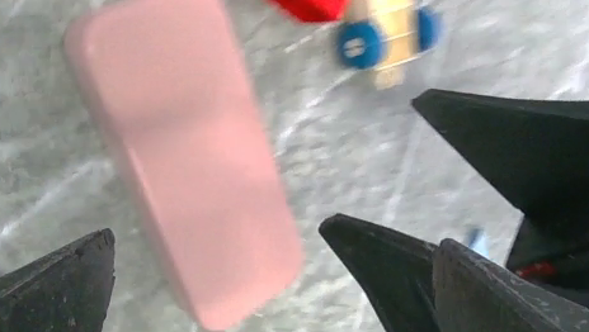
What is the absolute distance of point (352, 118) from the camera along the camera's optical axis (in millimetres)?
347

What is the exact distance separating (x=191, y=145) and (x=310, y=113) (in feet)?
0.328

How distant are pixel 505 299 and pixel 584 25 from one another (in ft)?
1.649

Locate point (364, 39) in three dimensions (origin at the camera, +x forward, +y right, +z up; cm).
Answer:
(30.6, 3.9, 7.0)

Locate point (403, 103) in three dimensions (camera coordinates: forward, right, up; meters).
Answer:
(0.374, 0.074, 0.043)

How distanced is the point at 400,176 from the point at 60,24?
242 millimetres

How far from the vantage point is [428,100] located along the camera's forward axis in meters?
0.255

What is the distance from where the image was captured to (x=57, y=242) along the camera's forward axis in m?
0.247

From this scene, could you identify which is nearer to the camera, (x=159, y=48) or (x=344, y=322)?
(x=159, y=48)

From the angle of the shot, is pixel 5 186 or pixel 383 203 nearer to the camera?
pixel 5 186

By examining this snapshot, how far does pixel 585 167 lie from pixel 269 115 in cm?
16.0

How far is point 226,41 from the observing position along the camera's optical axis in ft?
0.813

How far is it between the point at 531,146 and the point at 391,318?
10.5 centimetres

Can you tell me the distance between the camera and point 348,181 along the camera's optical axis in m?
0.355

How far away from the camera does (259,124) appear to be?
0.267 m

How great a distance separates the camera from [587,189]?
0.787 ft

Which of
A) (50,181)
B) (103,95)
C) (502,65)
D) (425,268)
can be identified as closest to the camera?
(425,268)

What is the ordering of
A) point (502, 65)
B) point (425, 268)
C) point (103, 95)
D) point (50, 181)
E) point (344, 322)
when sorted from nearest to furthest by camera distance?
point (425, 268) → point (103, 95) → point (50, 181) → point (344, 322) → point (502, 65)

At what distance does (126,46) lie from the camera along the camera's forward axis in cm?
21.9

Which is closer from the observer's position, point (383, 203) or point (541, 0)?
point (383, 203)

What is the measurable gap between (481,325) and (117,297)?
20.5cm

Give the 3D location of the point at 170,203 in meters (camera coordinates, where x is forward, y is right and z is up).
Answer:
(0.244, -0.055, -0.017)

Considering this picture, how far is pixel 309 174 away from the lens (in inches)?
13.10
